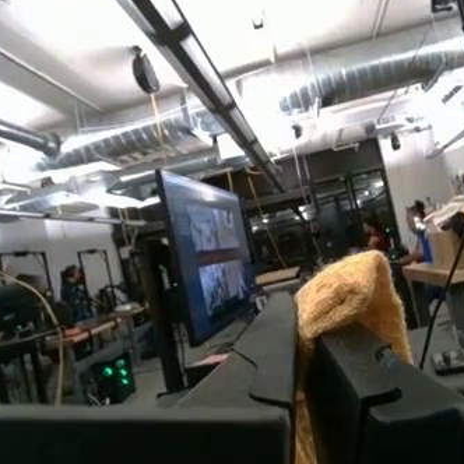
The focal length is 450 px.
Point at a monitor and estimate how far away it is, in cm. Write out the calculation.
Location: (207, 264)
Endpoints: (196, 181), (224, 322)
Span in pixels = √((224 − 196)² + (322 − 181)²) = 144 px
True span ≈ 40.0 cm
Distance = focal length × true span ÷ span in pixels = 450 × 40.0 ÷ 144 = 125.0 cm
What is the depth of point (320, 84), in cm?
428.2
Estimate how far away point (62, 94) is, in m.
4.224
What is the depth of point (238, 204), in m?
1.617
